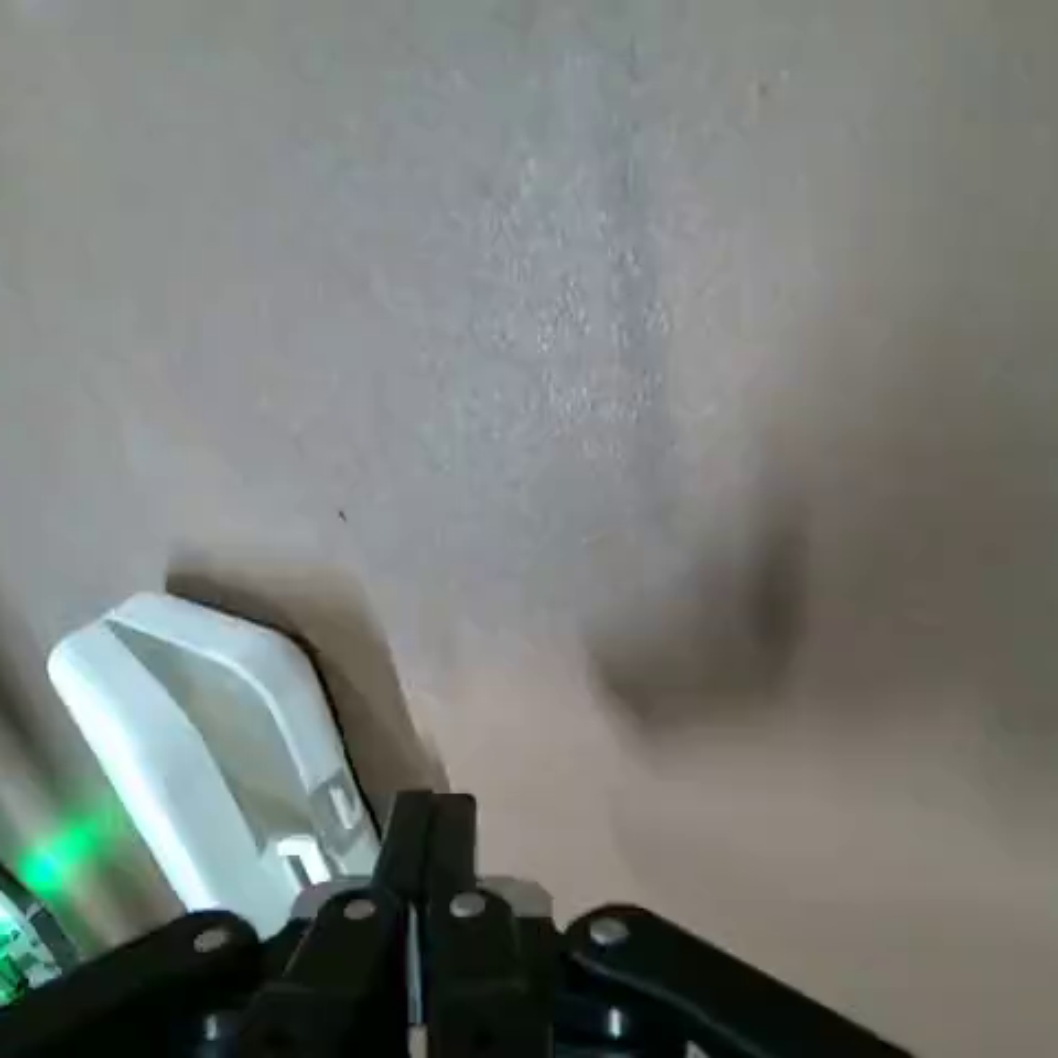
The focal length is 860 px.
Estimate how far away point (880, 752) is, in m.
0.132
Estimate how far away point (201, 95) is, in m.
0.140
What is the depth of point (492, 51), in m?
0.108
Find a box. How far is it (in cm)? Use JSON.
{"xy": [221, 739], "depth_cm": 20.1}
